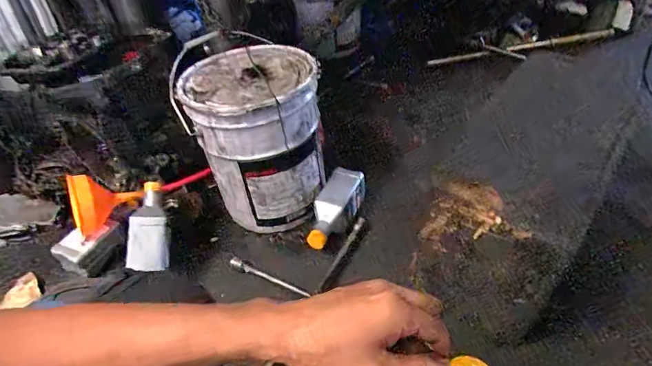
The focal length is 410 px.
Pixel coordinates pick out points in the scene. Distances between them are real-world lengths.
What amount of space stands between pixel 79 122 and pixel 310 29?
0.859 metres

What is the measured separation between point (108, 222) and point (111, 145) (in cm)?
24.4

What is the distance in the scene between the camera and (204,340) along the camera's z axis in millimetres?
297

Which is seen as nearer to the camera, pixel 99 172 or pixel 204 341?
pixel 204 341

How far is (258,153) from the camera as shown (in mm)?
868

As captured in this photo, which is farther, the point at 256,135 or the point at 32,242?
the point at 32,242

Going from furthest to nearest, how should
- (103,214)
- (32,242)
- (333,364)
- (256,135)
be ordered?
1. (32,242)
2. (103,214)
3. (256,135)
4. (333,364)

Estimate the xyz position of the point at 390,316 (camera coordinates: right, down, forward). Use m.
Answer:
(0.047, 0.096, 0.298)

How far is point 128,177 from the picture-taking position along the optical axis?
1189mm

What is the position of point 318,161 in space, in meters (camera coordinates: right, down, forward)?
(-0.019, -0.051, 0.977)

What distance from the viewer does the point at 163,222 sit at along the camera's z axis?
889 millimetres

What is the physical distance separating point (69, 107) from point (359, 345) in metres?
1.023

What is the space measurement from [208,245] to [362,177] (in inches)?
16.83

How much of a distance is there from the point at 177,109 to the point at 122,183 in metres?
0.459

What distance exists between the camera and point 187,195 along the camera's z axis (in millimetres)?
1045

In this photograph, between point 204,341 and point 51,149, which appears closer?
point 204,341

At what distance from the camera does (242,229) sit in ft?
3.384

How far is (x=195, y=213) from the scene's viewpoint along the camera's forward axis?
1043mm

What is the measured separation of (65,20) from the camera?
101.9 cm

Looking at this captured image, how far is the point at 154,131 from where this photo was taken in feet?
3.649

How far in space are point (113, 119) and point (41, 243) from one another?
0.379 meters

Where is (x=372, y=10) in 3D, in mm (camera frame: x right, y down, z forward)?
(143, -532, 1273)

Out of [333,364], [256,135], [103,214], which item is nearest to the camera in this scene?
[333,364]
